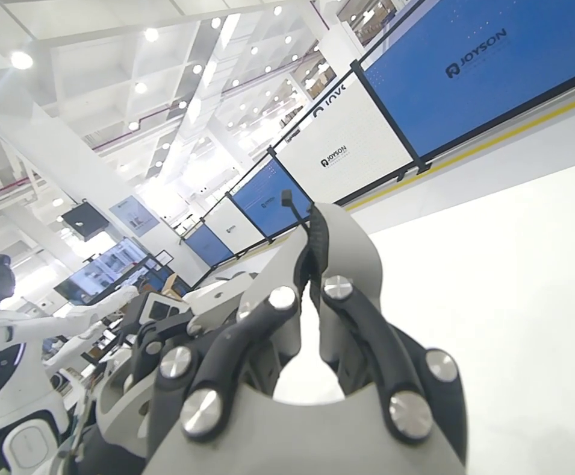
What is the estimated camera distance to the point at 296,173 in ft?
10.269

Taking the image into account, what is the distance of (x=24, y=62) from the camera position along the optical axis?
16.818 ft

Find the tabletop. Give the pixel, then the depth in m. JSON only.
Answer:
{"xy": [558, 286], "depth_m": 0.238}

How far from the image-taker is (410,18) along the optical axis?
1.734m

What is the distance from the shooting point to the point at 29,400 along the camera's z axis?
50.00 inches

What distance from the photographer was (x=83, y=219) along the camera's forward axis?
4.839 metres

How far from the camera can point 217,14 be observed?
672.8cm

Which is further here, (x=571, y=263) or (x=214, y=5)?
(x=214, y=5)

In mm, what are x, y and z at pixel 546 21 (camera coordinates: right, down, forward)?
(1500, -1249, 1367)

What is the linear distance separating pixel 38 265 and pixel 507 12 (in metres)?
8.110

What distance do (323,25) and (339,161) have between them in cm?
795.2

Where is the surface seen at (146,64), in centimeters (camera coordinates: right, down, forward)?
(-334.9, -421.5, 682.4)

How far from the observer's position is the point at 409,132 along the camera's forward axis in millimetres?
2188

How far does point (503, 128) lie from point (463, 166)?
0.412m

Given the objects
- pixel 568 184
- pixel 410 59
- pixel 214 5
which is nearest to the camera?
pixel 568 184

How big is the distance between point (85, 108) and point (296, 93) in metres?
5.370

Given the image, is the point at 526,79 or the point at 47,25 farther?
the point at 47,25

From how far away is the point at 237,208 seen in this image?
383.6 cm
